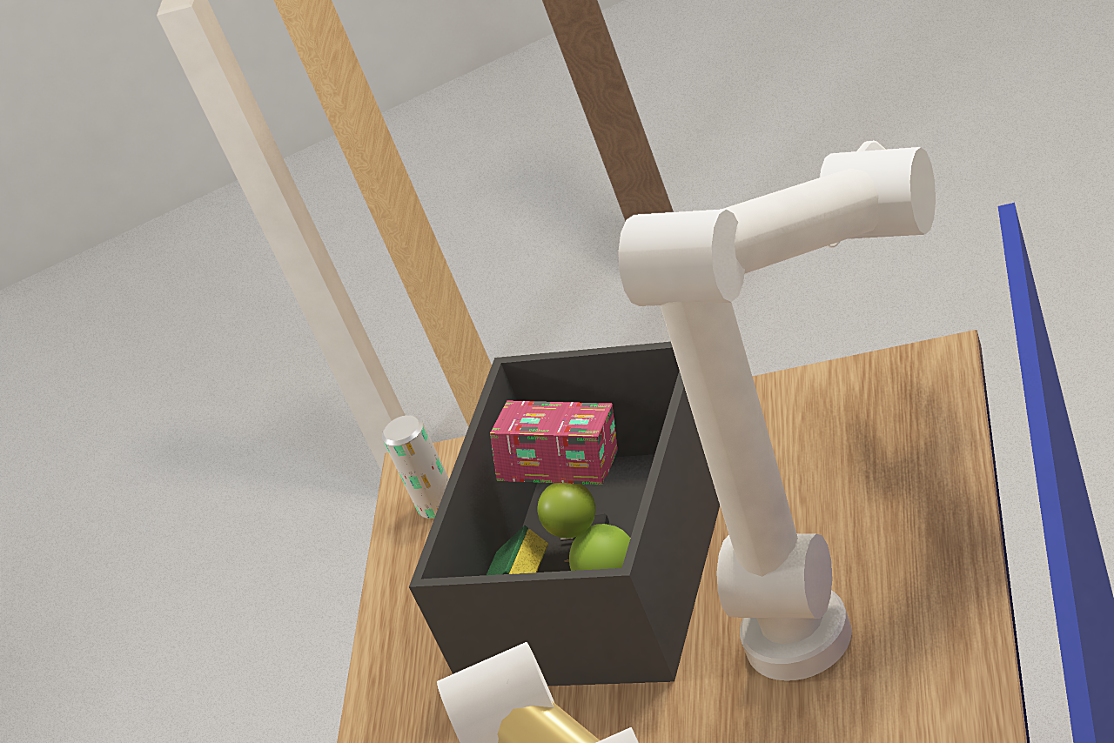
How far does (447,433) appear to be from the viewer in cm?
457.3

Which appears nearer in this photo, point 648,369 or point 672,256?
point 672,256

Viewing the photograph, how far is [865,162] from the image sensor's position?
2.50 metres

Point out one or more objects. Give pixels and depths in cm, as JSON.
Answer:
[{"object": "box", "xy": [553, 442], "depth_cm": 273.4}]

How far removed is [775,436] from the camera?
292.0 centimetres

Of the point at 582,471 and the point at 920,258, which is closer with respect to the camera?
the point at 582,471

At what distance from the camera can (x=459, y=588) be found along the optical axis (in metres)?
2.64

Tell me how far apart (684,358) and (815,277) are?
2203 millimetres

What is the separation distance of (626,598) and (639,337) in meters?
2.05

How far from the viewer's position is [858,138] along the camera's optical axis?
192.06 inches

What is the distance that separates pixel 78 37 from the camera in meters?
5.23

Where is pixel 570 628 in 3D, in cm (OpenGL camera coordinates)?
(1.5, -28.1, -264.4)

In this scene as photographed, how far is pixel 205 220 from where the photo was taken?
17.850 ft

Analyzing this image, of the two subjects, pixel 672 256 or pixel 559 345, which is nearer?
pixel 672 256

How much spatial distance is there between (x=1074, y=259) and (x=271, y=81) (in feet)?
6.39

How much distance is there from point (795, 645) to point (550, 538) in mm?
414

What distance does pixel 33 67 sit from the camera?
5.24m

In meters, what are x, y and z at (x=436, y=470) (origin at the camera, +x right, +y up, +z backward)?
(-0.148, -0.121, -2.966)
